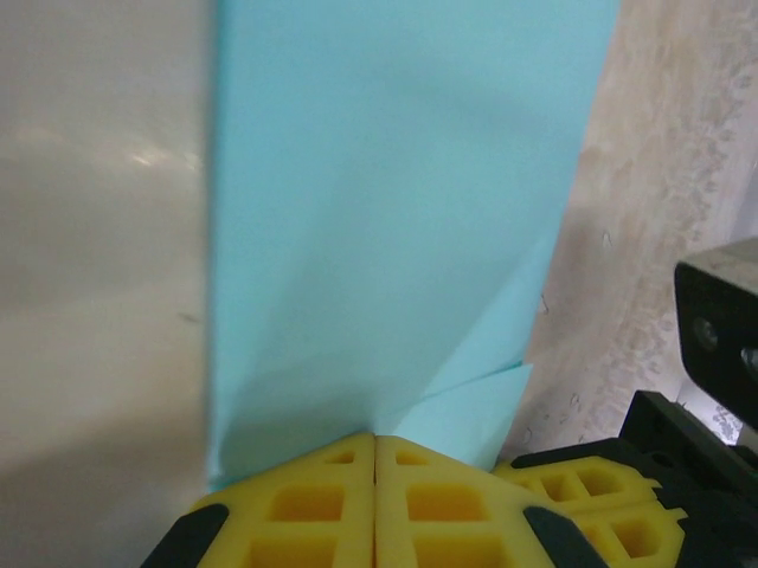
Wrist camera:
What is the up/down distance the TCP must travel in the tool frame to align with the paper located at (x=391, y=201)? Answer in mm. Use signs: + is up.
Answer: +50
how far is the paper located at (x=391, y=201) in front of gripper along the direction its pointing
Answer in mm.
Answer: 8
